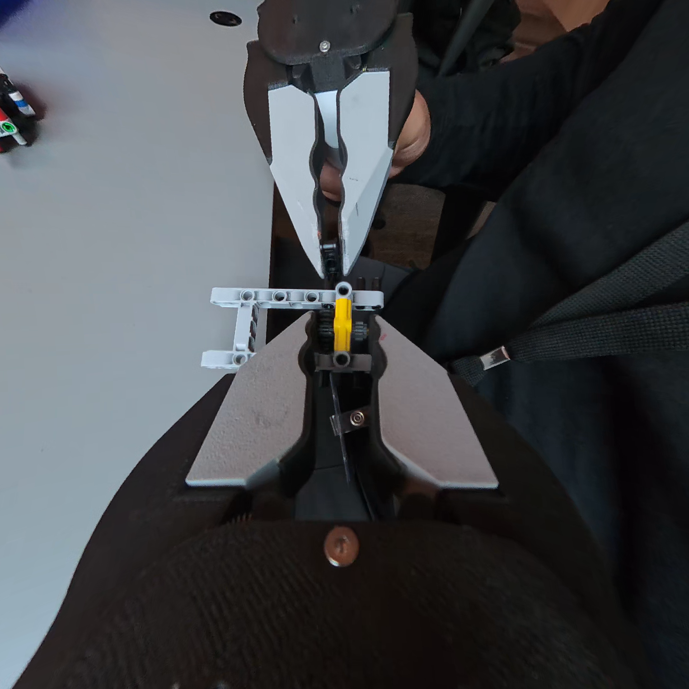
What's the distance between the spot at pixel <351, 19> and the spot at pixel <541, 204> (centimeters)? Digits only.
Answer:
13.7
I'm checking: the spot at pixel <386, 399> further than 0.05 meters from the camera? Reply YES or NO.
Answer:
YES
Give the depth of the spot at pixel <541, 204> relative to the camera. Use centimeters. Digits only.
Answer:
16.1
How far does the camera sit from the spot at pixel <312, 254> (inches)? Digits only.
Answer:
5.8
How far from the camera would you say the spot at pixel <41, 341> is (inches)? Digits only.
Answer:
6.2
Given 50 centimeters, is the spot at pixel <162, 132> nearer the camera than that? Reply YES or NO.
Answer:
YES
